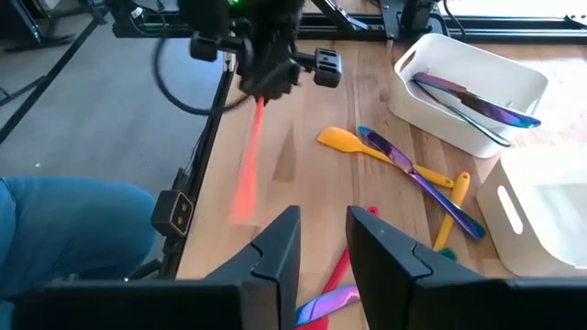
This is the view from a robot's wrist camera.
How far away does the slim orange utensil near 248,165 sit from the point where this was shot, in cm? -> It's 45.1 cm away.
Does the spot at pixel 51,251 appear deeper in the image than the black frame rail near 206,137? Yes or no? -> yes
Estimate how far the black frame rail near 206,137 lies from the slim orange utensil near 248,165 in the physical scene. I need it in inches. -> Estimated: 3.6 in.
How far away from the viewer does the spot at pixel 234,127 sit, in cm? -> Approximately 49.7 cm.
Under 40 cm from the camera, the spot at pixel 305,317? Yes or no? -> yes
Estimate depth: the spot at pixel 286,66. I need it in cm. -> It's roughly 31.4 cm from the lens.
